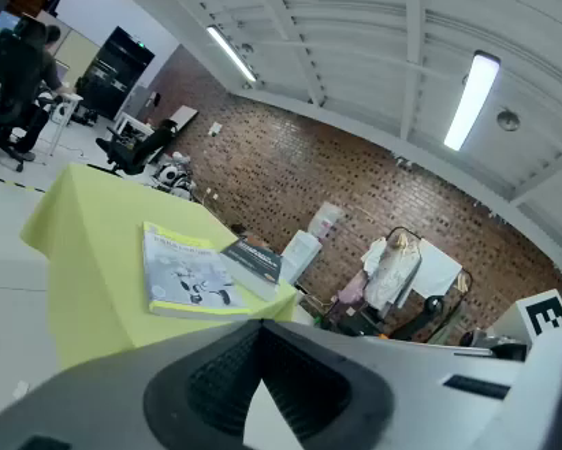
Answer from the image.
> Point to a white book. If something is missing from the image, reply None.
(x=188, y=272)
> How far off is pixel (x=197, y=186) from whoever took this picture in m? Reply in plain English.
Pixel (x=197, y=186) appears at a camera distance of 3.96 metres.
> I want to know how far pixel (x=268, y=119) is from the camera. (in m) Reply in plain English.
Pixel (x=268, y=119) is at a depth of 3.70 metres.
